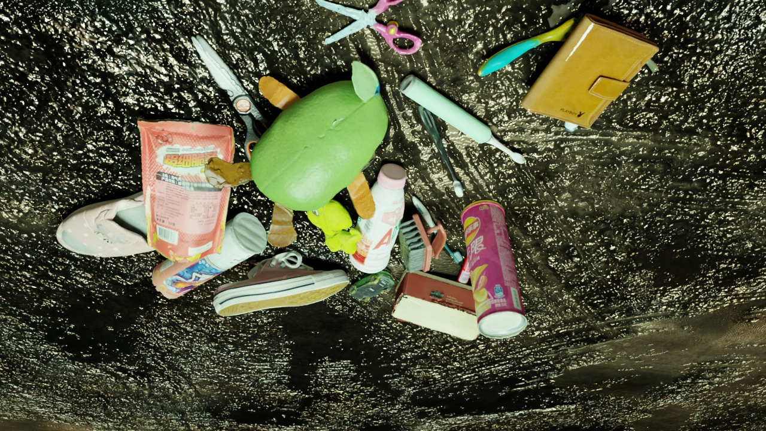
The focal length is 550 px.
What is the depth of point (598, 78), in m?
0.650
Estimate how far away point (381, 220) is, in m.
0.824
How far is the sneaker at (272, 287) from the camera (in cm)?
95.5
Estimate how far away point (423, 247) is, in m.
0.864
